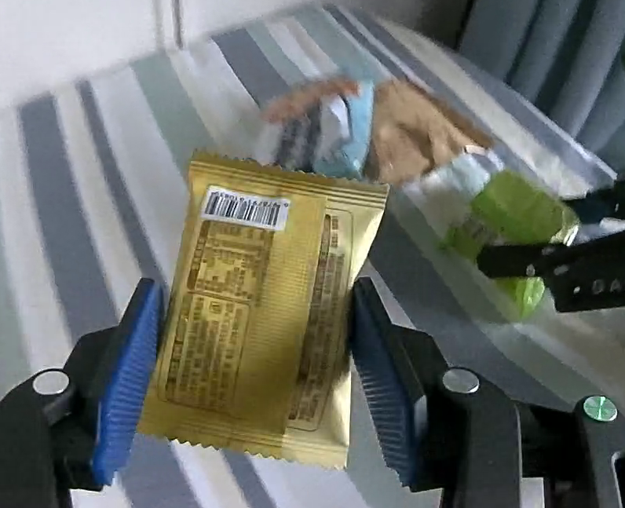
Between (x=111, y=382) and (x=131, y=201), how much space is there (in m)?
0.21

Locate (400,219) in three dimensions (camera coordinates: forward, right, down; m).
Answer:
(0.291, 0.054, -0.020)

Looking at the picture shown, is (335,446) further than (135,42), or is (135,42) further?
(135,42)

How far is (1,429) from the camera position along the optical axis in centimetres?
6.2

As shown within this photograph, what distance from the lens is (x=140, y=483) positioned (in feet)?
0.62

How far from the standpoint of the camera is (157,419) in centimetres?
10.9

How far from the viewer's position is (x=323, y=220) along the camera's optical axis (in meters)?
0.12

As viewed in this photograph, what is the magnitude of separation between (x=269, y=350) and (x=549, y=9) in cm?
47.1

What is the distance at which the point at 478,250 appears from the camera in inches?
10.69

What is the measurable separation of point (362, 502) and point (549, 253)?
14.2 cm

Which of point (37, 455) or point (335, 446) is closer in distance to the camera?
point (37, 455)

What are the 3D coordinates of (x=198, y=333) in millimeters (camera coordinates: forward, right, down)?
(112, -27, 19)

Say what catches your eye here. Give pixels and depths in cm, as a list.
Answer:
- striped table [38,253]: 23.9 cm
- gold snack packet [265,316]: 11.4 cm

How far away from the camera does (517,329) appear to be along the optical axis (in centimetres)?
25.2

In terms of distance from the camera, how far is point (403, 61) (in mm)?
380

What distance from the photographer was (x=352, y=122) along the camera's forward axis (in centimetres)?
26.0

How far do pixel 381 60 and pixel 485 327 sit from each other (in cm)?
23.5

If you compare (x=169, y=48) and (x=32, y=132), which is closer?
(x=32, y=132)
